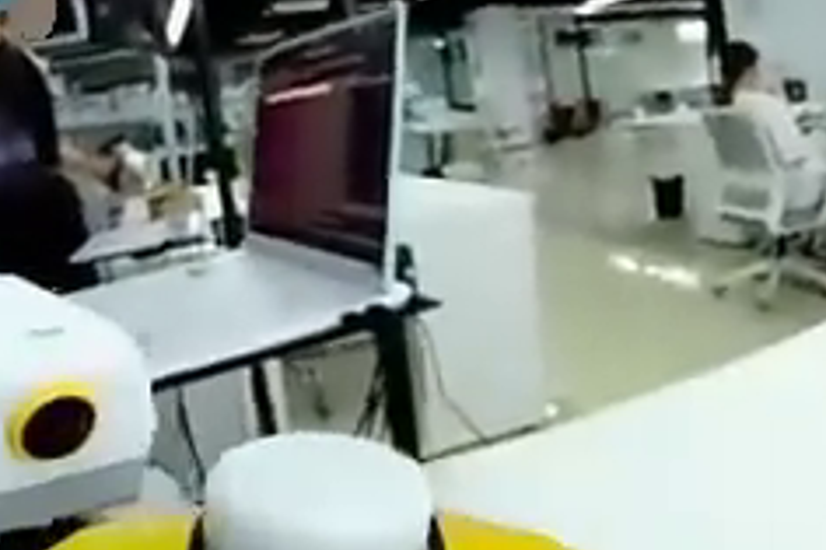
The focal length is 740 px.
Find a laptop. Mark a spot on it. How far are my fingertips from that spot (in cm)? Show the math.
Where the fingertips would meet: pixel (372, 492), depth ≈ 12.8 cm
Laptop: pixel (320, 250), depth ≈ 72.8 cm
Ahead = object depth − fingertip depth = 72.8 − 12.8 = 60.0 cm
Right of the fingertips ≈ -0.2 cm
Down from the fingertips ≈ 0.3 cm
Total distance = √(ahead² + right² + down²) = √(60.0² + (-0.2)² + 0.3²) = 60.0 cm
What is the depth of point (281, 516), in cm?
9.4
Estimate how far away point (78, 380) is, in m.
0.18
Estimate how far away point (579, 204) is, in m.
5.05
